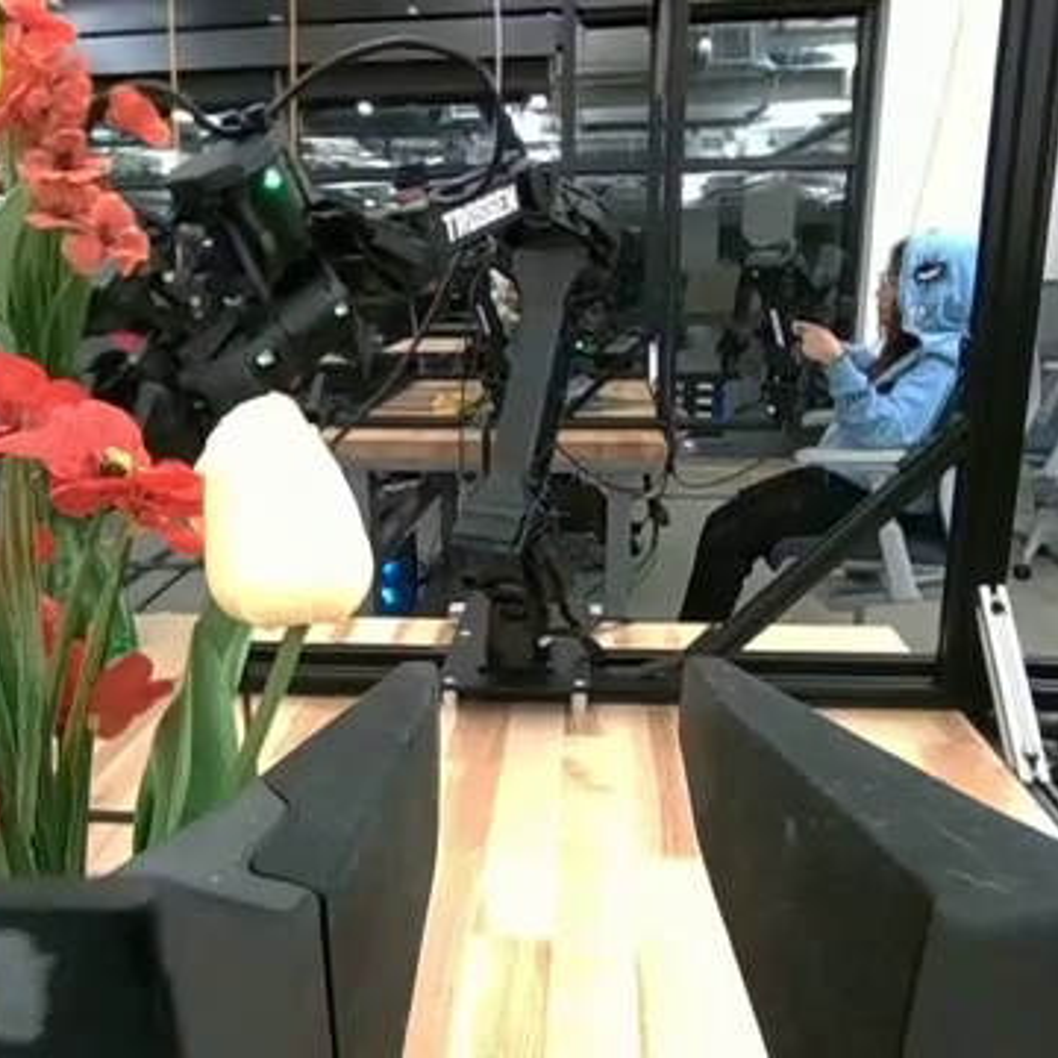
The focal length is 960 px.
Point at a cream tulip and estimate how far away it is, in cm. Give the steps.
Pixel: (283, 527)
Opposite edges: (272, 394), (295, 625)
Size in the image = √((295 − 272)² + (625 − 394)²) = 232 px
Actual size ≈ 5.1 cm
Depth = focal length × actual size ÷ size in the image = 960 × 5.1 ÷ 232 = 21.1 cm
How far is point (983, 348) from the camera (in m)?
0.698
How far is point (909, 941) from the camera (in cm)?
6.1
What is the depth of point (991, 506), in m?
0.726
